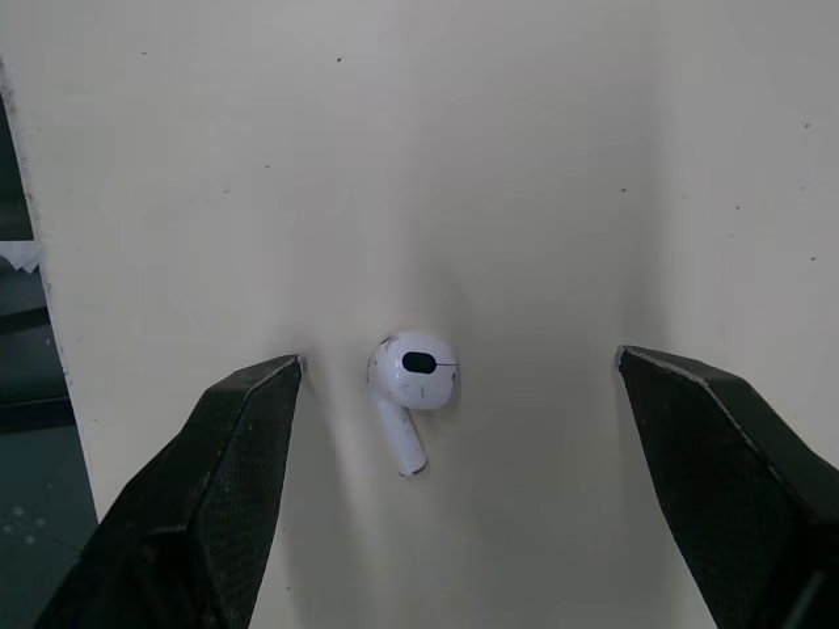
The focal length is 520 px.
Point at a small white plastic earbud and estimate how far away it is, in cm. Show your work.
Pixel: (412, 367)
Edges: (392, 451), (421, 334)
Span in the image = √((421 − 392)² + (451 − 334)²) = 121 px
Actual span ≈ 2.5 cm
Depth = focal length × actual span ÷ span in the image = 520 × 2.5 ÷ 121 = 10.7 cm
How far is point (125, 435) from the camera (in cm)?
10.9
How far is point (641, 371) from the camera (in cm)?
9.4
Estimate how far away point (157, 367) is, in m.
0.11
